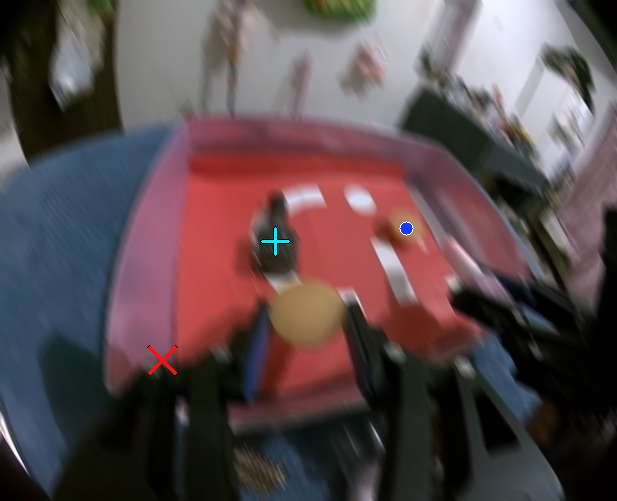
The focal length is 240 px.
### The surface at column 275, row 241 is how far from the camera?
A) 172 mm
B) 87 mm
A) 172 mm

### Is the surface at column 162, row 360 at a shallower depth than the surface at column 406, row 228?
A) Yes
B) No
A) Yes

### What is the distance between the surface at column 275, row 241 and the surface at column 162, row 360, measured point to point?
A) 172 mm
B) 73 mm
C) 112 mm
C) 112 mm

